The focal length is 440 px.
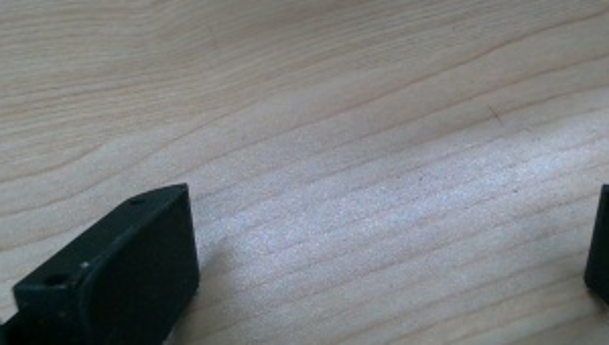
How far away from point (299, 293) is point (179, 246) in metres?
0.030

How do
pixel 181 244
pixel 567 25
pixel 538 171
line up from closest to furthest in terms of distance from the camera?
pixel 181 244, pixel 538 171, pixel 567 25

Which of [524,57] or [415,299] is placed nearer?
[415,299]

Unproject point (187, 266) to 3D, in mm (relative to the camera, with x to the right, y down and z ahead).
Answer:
(-23, 19, 89)

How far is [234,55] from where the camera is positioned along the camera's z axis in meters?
0.134

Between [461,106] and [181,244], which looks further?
[461,106]

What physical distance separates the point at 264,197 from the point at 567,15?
10.9cm

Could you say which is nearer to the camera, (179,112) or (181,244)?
(181,244)

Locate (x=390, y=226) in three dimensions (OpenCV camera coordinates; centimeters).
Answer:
(2.1, 1.3, 10.5)

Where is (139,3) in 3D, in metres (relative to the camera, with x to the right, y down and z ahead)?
(-0.053, -0.054, 0.148)

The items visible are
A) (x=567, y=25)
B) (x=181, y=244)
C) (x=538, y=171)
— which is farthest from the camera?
(x=567, y=25)

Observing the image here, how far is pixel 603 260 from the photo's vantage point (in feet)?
0.246

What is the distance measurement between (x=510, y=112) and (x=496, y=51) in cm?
2.2

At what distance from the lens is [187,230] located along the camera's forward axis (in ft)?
0.291

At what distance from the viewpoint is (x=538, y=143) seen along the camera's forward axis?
0.366 ft

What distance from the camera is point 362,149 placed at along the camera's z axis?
0.116m

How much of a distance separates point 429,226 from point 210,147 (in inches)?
2.39

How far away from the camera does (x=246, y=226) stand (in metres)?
0.109

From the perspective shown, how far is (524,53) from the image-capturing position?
12.5 centimetres

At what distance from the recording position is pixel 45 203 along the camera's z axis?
0.117 m

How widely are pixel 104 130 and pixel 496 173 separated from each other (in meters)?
0.105

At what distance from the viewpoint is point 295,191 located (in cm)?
11.2
